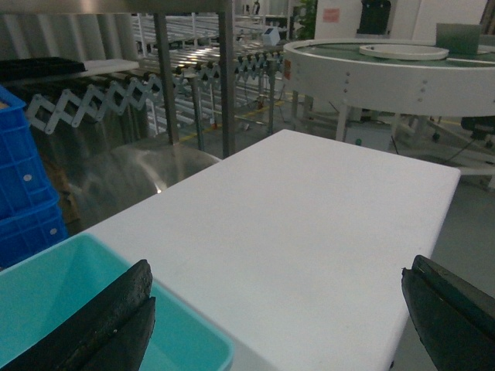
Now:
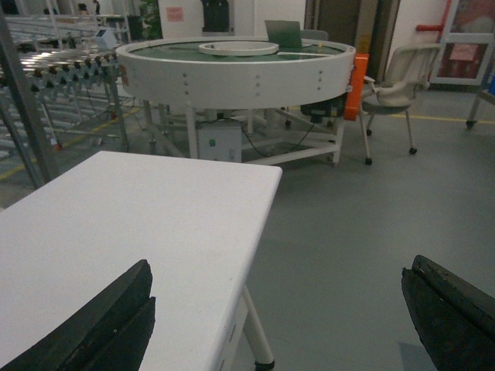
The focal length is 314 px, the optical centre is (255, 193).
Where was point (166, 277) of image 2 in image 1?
[360, 233]
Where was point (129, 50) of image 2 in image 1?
[294, 47]
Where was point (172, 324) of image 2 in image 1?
[372, 267]
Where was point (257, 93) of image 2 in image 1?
[420, 99]
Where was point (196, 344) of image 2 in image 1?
[395, 287]
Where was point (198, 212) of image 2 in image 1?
[380, 191]
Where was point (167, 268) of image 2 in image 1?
[359, 228]
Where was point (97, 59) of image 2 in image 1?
[265, 53]
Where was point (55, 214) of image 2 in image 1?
[260, 170]
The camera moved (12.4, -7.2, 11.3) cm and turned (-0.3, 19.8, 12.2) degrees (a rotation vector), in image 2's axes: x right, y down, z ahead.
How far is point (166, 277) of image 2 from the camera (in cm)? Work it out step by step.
Match in image 1: (360, 233)
Lens distortion: small
Without the rotation = (360, 233) rotated by (0.3, -19.8, -12.2) degrees = (254, 219)
Disparity in x = 254 - 166 = 88 px
Pixels from centre = 254 - 255 = -1 px
Depth = (focal length * move right - pixels from centre * move ahead) / disparity = (314 * 12.4 - (-1) * 11.3) / 88 = (3893.6 - (-11.3)) / 88 = 3904.9 / 88 = 44.4 cm
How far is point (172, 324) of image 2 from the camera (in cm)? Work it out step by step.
Match in image 1: (372, 267)
Lens distortion: small
Without the rotation = (372, 267) rotated by (0.3, -19.8, -12.2) degrees = (271, 247)
Disparity in x = 271 - 172 = 99 px
Pixels from centre = 271 - 255 = 16 px
Depth = (focal length * move right - pixels from centre * move ahead) / disparity = (314 * 12.4 - 16 * 11.3) / 99 = (3893.6 - 180.8) / 99 = 3712.8 / 99 = 37.5 cm
